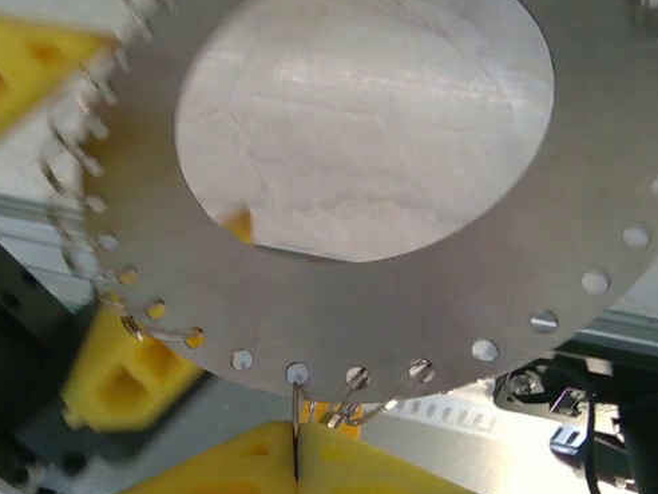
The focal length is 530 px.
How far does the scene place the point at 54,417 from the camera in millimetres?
121

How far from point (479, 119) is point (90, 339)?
7.17 inches

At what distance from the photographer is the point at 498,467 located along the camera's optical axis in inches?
16.86

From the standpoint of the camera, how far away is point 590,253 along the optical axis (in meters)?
0.100

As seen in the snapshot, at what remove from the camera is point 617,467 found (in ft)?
1.269

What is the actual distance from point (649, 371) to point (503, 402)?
88 millimetres

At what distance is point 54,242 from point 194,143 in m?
0.148

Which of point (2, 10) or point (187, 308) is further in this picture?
point (2, 10)

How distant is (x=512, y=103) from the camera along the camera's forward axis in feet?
0.750

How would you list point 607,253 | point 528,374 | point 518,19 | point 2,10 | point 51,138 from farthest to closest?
1. point 528,374
2. point 51,138
3. point 2,10
4. point 518,19
5. point 607,253

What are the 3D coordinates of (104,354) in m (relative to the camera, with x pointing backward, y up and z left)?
(-0.125, -0.026, 0.055)

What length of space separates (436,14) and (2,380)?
0.644ft

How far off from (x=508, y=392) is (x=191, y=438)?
30.1 centimetres

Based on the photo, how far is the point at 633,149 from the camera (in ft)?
0.335

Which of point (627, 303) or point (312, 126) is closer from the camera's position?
point (312, 126)

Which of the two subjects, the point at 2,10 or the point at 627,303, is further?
the point at 627,303

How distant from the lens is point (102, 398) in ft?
0.396

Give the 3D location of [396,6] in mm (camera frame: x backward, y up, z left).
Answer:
(-210, 95, -26)

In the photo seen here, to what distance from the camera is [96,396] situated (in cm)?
12.0

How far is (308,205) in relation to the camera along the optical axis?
0.284 m

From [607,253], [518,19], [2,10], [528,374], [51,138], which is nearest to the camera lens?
[607,253]

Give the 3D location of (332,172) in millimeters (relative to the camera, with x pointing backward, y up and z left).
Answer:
(-267, 38, -1)
